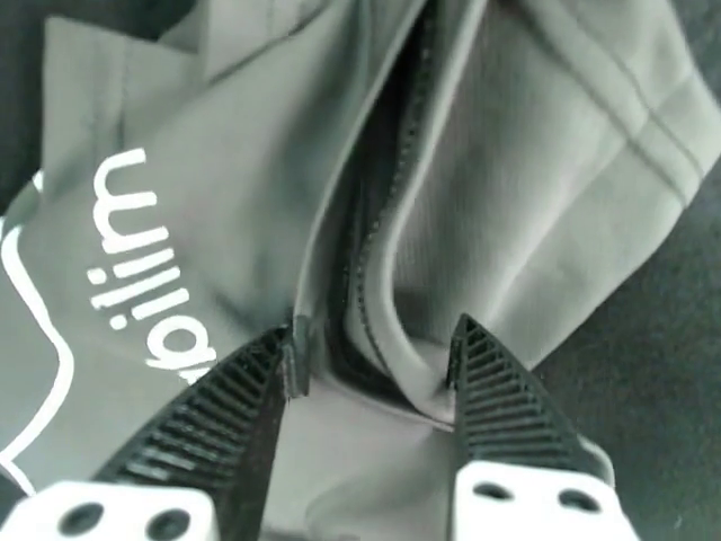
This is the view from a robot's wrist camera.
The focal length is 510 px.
What's the camera depth reading for the crumpled dark-grey fabric shirt at (541, 169)?
1. 5.8 inches
2. 8.7 inches
Answer: 1. 5.8 inches
please estimate depth for the surface at (519, 401)
1. 7.8 inches
2. 3.9 inches
Answer: 2. 3.9 inches
Which is at a greater distance from the camera, the surface at (311, 198) or the surface at (555, 370)?
1. the surface at (311, 198)
2. the surface at (555, 370)
Answer: 2. the surface at (555, 370)
what depth is the surface at (571, 139) at
1. 18.0 inches
2. 5.7 inches
3. 10.1 inches
Answer: 2. 5.7 inches
Tell me if the surface at (175, 134) is beyond 8.4 inches from the camera.
1. No
2. Yes
Answer: 1. No
What's the depth of the surface at (150, 335) in this frame?
1. 59.7 inches
2. 6.3 inches
3. 28.1 inches
4. 13.3 inches
Answer: 2. 6.3 inches
Find the real distance, not the image one, between the surface at (368, 186) and the crumpled dark-grey fabric shirt at (541, 169).
1. 3.8 inches
2. 0.5 inches
3. 2.0 inches
4. 1.0 inches
Answer: 3. 2.0 inches
